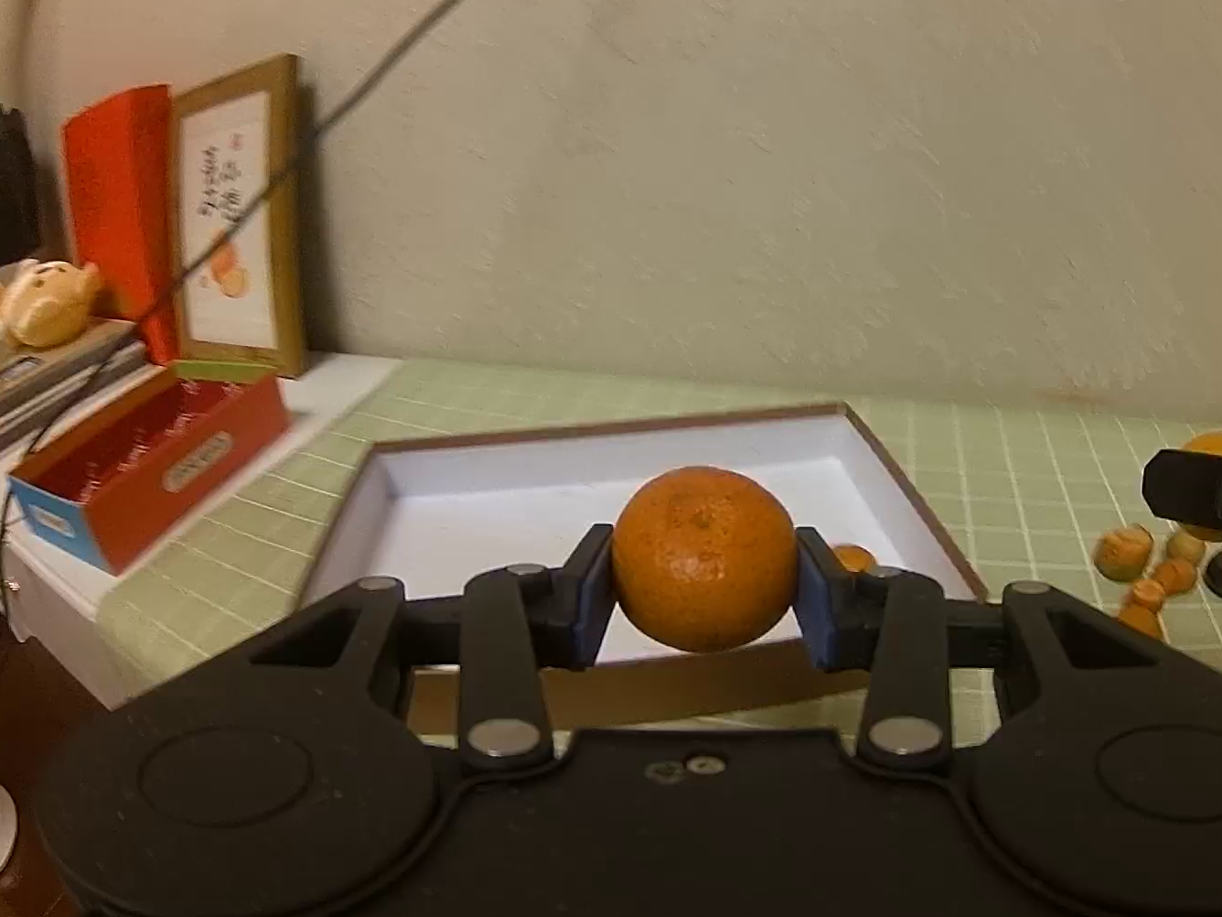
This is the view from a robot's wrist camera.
Tell which is farther away: the big mandarin at pixel <703, 558> or the white-lined box at pixel <505, 491>. Answer in JSON. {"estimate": "white-lined box"}
Exceeds 2 cm in width: the big mandarin at pixel <703, 558>? Answer in JSON. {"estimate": true}
